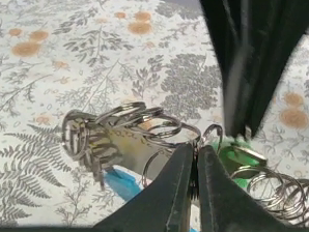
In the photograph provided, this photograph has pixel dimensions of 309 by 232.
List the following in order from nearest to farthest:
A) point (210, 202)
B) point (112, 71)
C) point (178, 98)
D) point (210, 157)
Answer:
1. point (210, 202)
2. point (210, 157)
3. point (178, 98)
4. point (112, 71)

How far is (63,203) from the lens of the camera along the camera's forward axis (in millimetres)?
424

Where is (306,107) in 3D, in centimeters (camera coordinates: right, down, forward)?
(21.1, -1.2, 54.1)

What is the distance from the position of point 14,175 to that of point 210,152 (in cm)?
36.0

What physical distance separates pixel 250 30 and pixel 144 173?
0.074 meters

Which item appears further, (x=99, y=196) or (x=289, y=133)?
(x=289, y=133)

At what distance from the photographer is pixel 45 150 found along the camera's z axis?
477 mm

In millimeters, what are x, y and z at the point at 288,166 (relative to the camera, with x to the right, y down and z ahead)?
(158, 59, 462)

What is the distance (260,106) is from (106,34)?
0.541 metres

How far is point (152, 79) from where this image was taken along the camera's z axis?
581 millimetres

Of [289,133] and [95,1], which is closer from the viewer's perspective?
[289,133]

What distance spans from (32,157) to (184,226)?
41.0 centimetres

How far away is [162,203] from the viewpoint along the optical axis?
0.092 meters

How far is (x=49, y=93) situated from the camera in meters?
0.552

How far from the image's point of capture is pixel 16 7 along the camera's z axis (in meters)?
0.721

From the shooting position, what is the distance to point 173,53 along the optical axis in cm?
63.0

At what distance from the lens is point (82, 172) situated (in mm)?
454
